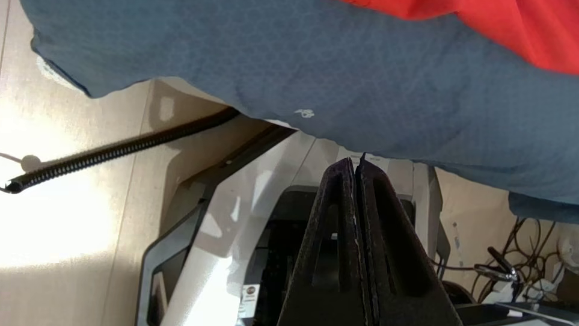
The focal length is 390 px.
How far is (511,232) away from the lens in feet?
3.838

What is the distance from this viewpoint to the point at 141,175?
0.716 m

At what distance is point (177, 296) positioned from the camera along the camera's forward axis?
0.551 meters

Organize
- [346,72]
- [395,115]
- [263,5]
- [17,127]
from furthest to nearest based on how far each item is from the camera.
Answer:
[17,127] → [395,115] → [346,72] → [263,5]

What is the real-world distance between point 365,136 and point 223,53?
0.156 meters

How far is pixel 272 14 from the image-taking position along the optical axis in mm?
187

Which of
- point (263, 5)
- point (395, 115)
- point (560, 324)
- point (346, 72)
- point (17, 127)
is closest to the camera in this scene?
point (263, 5)

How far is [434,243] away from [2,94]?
0.756 metres

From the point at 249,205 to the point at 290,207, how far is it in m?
0.060

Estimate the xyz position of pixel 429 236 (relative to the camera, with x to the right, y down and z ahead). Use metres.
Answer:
(0.259, 0.137, 0.698)

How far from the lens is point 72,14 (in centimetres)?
19.9

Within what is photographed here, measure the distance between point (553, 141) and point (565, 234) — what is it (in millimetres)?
1281

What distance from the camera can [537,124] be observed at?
27.6 cm

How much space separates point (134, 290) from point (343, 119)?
64.9cm

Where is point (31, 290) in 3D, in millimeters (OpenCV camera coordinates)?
(-449, 224, 694)

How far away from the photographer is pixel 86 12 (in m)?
0.195

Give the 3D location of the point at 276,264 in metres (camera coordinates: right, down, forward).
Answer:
(-0.021, 0.170, 0.642)

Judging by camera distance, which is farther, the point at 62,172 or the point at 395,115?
the point at 62,172

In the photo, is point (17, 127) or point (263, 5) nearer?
point (263, 5)

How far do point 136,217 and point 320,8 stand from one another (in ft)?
2.110

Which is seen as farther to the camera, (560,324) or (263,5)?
(560,324)

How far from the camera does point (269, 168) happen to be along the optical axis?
542 millimetres

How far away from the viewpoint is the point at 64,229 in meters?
0.689
